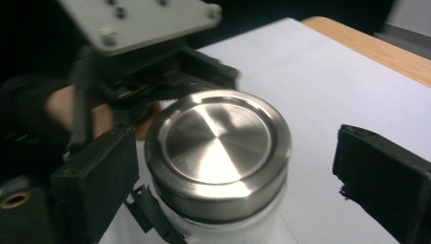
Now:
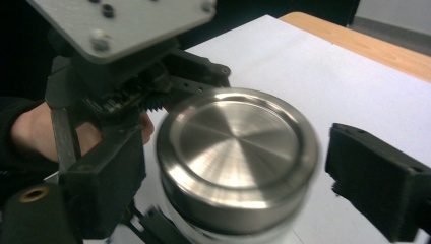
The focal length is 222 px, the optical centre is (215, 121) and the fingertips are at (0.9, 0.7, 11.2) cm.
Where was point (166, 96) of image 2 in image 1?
[174, 89]
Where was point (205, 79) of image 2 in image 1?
[214, 79]
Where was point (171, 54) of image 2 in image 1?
[182, 52]
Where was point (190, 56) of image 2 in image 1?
[200, 56]
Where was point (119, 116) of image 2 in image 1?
[127, 102]
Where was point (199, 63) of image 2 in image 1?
[209, 63]
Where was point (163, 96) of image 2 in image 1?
[171, 89]
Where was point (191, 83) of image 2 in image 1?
[199, 81]
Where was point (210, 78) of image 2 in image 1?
[219, 78]
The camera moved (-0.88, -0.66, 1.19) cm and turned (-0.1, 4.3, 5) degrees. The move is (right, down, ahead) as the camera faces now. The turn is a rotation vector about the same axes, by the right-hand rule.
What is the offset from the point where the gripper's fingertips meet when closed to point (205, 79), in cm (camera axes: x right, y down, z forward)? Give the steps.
Same point in image 1: (214, 79)
Lens distortion: small
Without the rotation = (214, 79) rotated by (0.1, -4.3, -5) degrees = (194, 79)
Shift in x = 194 - 205 = -11 px
Pixels from centre = 194 - 215 = -21 px
Depth = (focal length * move right - pixels from centre * move ahead) / shift = (222 * (-0.88) - (-21) * 1.19) / (-11) = (-195.36 - (-24.99)) / (-11) = -170.37 / (-11) = 15.5 cm
Right of the camera = (x - centre x) * depth / focal length = (205 - 215) * 15.5 / 222 = -0.7 cm
Down from the camera = (y - centre y) * depth / focal length = (79 - 121) * 15.5 / 222 = -2.9 cm
Offset = (right, down, depth) - fingertips = (-0.7, -2.9, 15.5) - (0.9, 0.7, 11.2) = (-1.6, -3.6, 4.3) cm
Between the fingers? no
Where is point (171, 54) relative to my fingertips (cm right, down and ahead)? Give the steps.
Same point in image 1: (182, 52)
Lens distortion: small, but the parallax is too slight for a reliable depth
Estimated depth ~ 14.4 cm
Right of the camera = (x - centre x) * depth / focal length = (171 - 215) * 14.4 / 222 = -2.9 cm
Down from the camera = (y - centre y) * depth / focal length = (54 - 121) * 14.4 / 222 = -4.3 cm
Offset = (right, down, depth) - fingertips = (-2.9, -4.3, 14.4) - (0.9, 0.7, 11.2) = (-3.8, -5.0, 3.2) cm
Between the fingers? no
